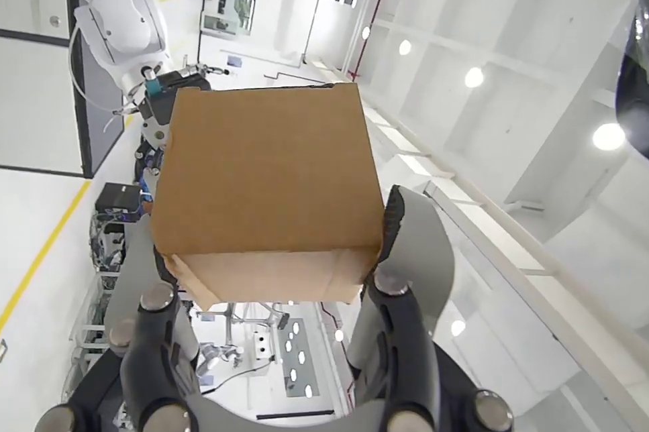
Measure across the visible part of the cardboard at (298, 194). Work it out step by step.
Physical size ≈ 7.3 cm
Endpoints: (154, 199), (380, 192)
Size in the image = √((380 − 154)² + (199 − 192)²) = 226 px
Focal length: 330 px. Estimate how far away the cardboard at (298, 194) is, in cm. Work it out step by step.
Distance = focal length × physical size / size in the image = 330 × 7.3 / 226 = 10.7 cm
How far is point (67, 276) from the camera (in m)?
3.12
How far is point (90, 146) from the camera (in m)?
0.93
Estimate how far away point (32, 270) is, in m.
2.43
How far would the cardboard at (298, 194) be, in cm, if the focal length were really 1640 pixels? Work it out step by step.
Distance = focal length × physical size / size in the image = 1640 × 7.3 / 226 = 53.0 cm
